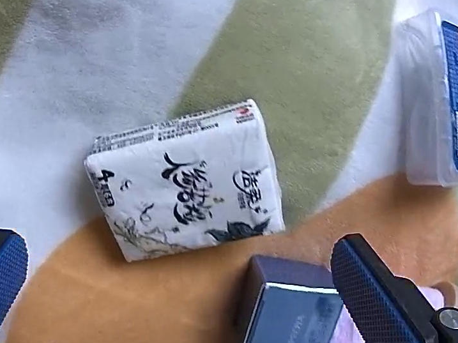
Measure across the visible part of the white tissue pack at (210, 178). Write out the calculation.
Physical span ~ 6.3 cm
Edge pixels: (100, 206), (274, 162)
Span in pixels = sqrt((274 - 100)**2 + (206 - 162)**2) = 179 px
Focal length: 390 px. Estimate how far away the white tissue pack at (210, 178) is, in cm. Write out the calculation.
Distance from the camera = focal length * physical span / span in pixels = 390 * 6.3 / 179 = 13.7 cm
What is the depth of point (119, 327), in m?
0.151
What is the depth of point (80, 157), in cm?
14.5
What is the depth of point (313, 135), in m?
0.156
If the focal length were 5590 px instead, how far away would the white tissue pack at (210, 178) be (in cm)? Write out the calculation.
Distance from the camera = focal length * physical span / span in pixels = 5590 * 6.3 / 179 = 196.7 cm
